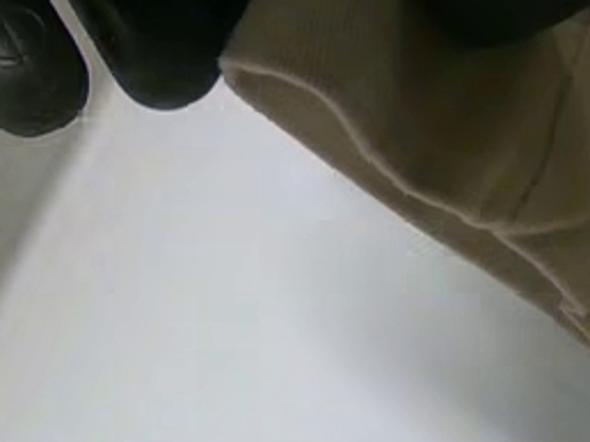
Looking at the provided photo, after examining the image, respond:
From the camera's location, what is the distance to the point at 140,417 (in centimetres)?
39.6

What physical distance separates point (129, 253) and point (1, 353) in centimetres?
13.4

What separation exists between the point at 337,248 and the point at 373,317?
1.64 inches

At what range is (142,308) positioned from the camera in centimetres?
44.1

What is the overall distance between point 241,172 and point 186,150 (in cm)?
6.5

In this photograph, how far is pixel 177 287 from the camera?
1.397 feet

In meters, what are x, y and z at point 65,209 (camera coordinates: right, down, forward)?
(-0.148, -0.008, 0.576)

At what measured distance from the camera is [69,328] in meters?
0.495

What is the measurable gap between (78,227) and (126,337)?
0.129 meters

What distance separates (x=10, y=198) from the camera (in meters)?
0.663

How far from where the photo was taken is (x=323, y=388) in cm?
31.6

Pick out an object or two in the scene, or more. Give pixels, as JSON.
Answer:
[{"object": "waistband hem", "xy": [490, 156]}]

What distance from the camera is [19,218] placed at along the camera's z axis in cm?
63.8

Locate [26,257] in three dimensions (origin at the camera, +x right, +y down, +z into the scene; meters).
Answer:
(-0.177, 0.023, 0.591)

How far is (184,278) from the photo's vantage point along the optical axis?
0.424m
